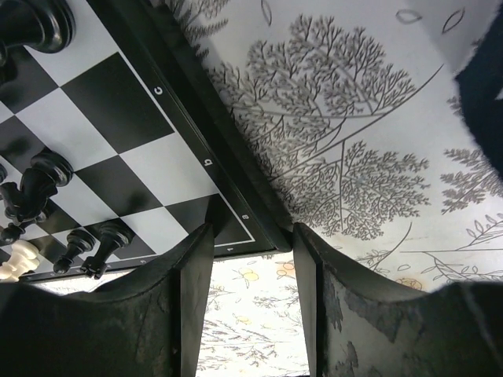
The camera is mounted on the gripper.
**Moving the board at <79, 102> which way, right or left, would make it more off-centre in the picture?**
left

**Say someone nudges the black pawn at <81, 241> straight toward the middle of the picture. Would it slide left or right?**
right

**To slide the black pawn to the nearest side edge of the photo, which way should it move, left or right?**
left

